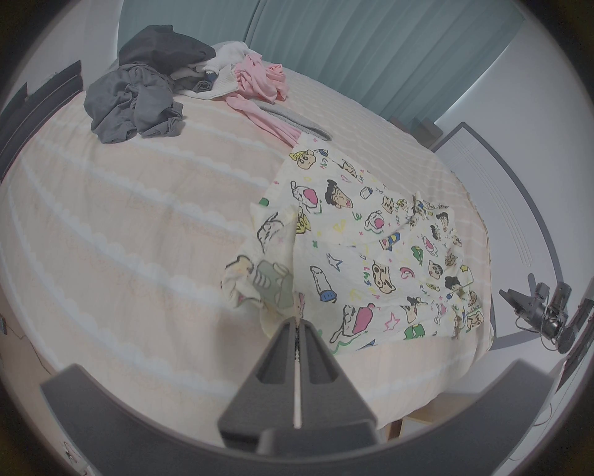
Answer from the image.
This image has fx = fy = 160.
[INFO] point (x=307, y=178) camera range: 24.1 cm
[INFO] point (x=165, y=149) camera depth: 17.4 cm
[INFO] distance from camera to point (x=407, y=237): 29.6 cm
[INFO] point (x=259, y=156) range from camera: 23.0 cm
